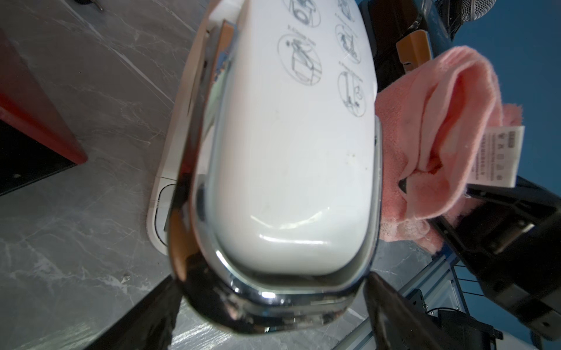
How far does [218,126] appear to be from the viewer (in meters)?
0.070

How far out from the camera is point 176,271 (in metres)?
0.066

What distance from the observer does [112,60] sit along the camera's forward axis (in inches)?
10.22

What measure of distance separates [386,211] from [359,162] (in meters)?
0.105

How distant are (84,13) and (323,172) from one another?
37.6 centimetres

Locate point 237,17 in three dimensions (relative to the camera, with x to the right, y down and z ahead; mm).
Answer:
(-15, -58, 78)

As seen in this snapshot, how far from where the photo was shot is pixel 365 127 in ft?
0.319

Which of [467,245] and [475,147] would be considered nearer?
[475,147]

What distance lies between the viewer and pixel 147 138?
0.260 metres

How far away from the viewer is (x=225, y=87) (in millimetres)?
71

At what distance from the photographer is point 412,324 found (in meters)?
0.064

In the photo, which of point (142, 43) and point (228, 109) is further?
point (142, 43)

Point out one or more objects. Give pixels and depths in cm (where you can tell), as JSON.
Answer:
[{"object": "white coffee machine", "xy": [288, 170], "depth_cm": 7.2}, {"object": "chrome band", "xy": [273, 298]}]

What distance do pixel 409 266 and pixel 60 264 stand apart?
2.142ft

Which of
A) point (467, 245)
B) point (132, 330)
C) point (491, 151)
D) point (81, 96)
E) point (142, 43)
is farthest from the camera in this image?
point (142, 43)

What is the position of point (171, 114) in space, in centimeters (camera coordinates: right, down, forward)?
(-14.9, -7.8, 28.3)

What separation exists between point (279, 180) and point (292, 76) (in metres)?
0.040

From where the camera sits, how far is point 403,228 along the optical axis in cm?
16.8
